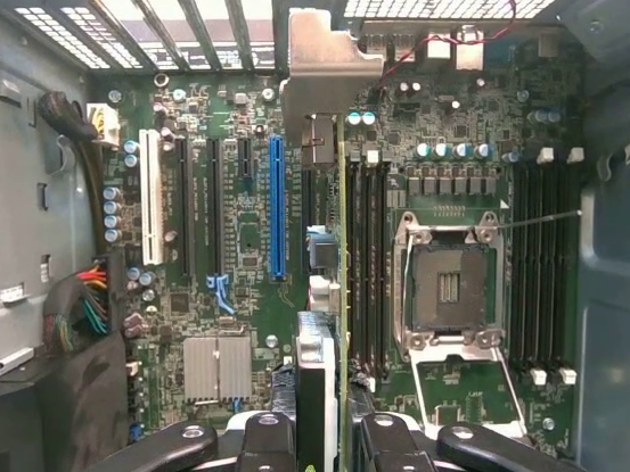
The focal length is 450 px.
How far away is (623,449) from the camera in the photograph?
27.5 cm

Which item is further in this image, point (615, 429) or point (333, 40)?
point (615, 429)

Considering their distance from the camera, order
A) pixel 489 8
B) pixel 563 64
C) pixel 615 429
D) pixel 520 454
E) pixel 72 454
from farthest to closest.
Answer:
pixel 563 64
pixel 615 429
pixel 489 8
pixel 72 454
pixel 520 454

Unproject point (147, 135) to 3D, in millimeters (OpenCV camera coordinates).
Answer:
(-107, -64, 282)

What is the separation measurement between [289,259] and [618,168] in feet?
0.697

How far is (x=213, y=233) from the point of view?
0.296 m

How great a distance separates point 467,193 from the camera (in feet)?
1.009

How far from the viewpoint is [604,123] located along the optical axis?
29.0cm

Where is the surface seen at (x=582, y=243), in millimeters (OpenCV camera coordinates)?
(183, 6, 313)

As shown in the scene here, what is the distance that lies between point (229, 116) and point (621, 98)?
0.241m

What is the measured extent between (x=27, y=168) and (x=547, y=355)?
13.39 inches

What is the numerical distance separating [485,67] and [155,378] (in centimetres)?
30.5

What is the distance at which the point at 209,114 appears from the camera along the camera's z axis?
29.5cm

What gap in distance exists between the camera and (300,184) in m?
0.298

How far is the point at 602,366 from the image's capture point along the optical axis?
11.56 inches

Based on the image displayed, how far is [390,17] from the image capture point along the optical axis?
0.871ft

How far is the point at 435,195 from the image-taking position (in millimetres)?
306

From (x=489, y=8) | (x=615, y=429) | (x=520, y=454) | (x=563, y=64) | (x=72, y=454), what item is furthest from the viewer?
(x=563, y=64)

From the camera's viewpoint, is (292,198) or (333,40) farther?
(292,198)

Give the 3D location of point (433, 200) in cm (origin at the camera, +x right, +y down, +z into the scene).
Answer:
(7.9, -2.4, 30.6)

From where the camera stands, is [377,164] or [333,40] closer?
[333,40]

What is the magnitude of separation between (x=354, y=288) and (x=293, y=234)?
5.5 centimetres

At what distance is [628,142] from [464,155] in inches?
3.62
